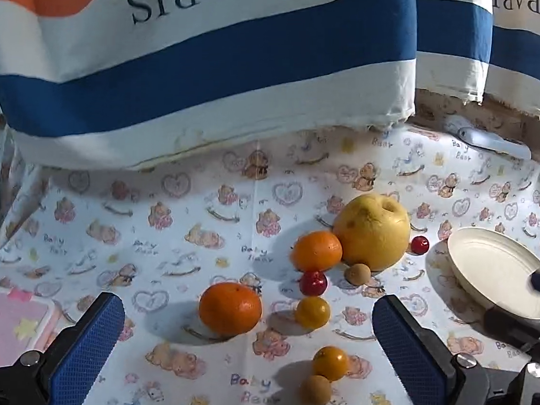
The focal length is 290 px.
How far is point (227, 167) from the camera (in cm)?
33.4
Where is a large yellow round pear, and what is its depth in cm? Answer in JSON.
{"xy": [371, 228], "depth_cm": 27.8}
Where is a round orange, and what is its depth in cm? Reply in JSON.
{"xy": [230, 308], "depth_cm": 21.4}
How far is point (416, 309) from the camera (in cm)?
25.3
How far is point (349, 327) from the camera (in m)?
0.238
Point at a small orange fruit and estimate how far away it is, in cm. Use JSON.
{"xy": [329, 363], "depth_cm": 18.2}
